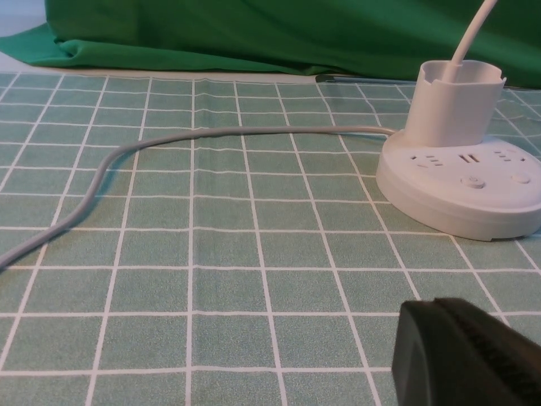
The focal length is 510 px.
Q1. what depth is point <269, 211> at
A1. 0.405 m

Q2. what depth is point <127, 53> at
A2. 0.597 m

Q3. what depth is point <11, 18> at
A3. 0.717 m

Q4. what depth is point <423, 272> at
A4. 0.361 m

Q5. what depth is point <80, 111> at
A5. 0.514 m

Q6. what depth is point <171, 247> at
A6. 0.360 m

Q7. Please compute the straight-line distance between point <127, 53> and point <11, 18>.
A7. 0.249 m

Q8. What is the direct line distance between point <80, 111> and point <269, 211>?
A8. 0.243 m

